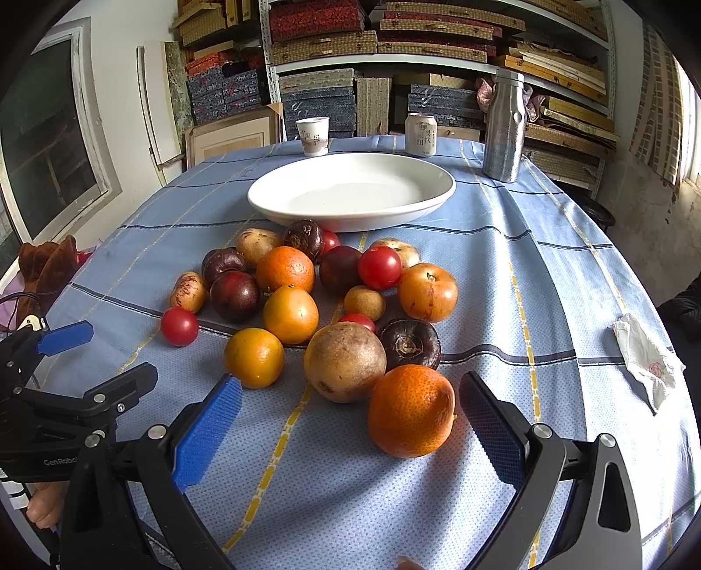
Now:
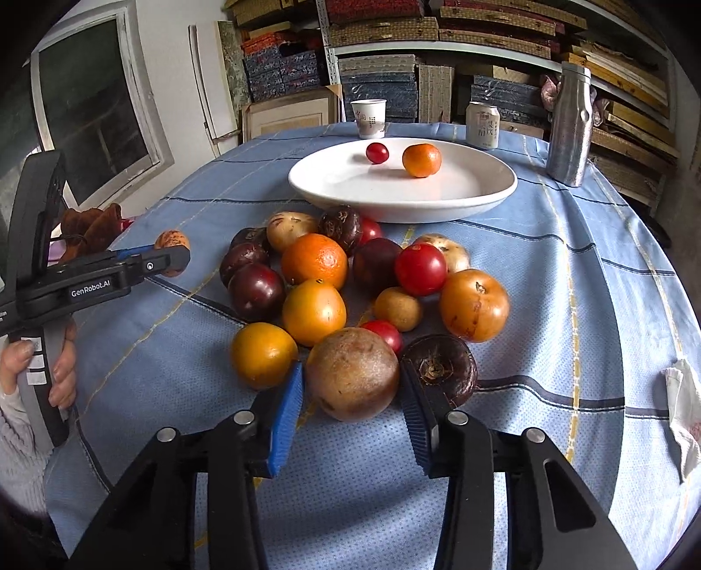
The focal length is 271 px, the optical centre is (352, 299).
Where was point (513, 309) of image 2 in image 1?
[462, 293]
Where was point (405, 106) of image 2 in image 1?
[343, 120]
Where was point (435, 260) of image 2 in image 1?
[391, 258]
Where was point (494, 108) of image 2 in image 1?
[431, 118]
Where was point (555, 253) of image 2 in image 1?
[494, 242]
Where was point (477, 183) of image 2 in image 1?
[419, 189]
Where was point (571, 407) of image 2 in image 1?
[527, 364]
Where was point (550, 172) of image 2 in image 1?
[487, 172]
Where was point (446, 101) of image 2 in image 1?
[383, 112]
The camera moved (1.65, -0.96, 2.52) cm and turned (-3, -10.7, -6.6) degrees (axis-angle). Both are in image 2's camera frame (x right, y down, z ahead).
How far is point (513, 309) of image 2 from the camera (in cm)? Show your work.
Match in image 1: (462, 293)
Lens distortion: too large to triangulate
Depth by eye ≈ 16.2 cm
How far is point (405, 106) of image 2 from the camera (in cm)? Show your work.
Match in image 1: (343, 120)
Lens distortion: too large to triangulate
Depth by eye ≈ 108.4 cm
